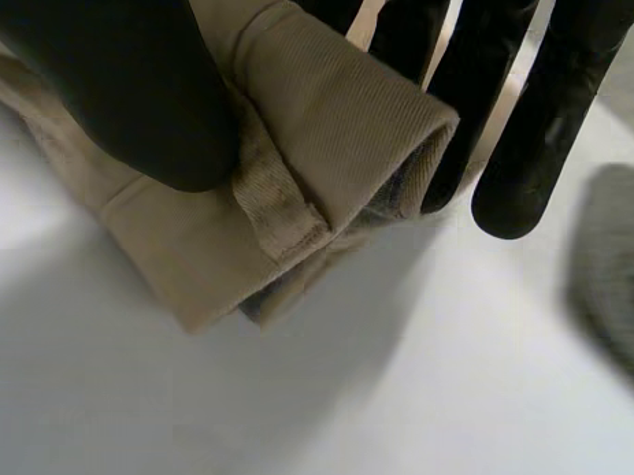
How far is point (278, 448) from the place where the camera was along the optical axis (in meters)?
0.145

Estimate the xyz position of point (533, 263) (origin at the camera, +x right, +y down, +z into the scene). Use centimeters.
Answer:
(11.0, 1.3, 26.9)

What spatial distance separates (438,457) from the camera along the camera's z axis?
0.555ft

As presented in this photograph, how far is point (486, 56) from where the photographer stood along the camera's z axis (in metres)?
0.124

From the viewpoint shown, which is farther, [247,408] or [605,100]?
[605,100]

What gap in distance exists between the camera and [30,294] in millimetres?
137

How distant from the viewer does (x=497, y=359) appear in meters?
0.212

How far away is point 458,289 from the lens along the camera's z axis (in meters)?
0.225

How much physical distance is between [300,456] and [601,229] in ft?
0.655

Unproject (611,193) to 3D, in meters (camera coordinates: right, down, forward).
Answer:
(0.176, -0.026, 0.312)

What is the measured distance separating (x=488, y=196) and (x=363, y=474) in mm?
87

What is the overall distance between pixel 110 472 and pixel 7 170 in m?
0.088

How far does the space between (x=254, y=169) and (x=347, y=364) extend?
0.095 metres

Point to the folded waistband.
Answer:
[321,104]

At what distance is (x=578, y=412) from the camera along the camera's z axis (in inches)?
8.54

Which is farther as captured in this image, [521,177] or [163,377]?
[163,377]

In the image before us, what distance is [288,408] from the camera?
0.154 m

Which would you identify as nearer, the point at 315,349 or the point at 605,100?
the point at 315,349
